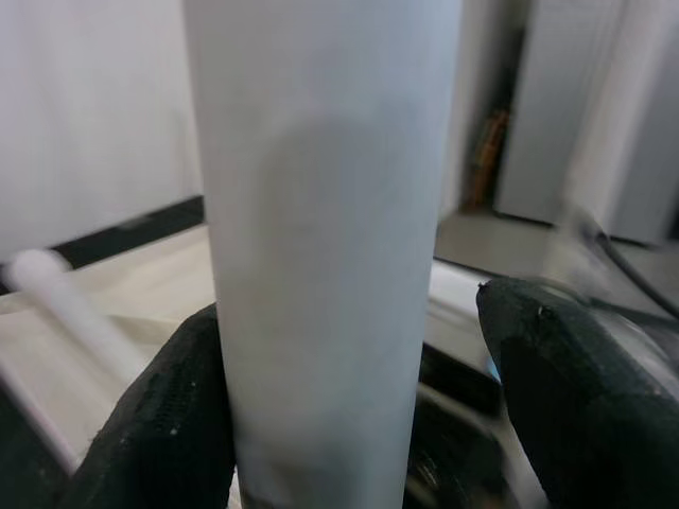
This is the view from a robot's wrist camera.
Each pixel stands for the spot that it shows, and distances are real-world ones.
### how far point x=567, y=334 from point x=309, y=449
4.4 centimeters

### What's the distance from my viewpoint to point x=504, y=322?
8.1 centimeters

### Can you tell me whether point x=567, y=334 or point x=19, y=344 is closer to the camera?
Point x=567, y=334

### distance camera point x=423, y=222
6.2 centimeters

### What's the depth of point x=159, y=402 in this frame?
6.2 centimeters

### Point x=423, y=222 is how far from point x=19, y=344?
45.2 centimeters

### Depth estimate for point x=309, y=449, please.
6.9 centimeters

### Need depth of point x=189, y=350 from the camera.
7.0 centimeters

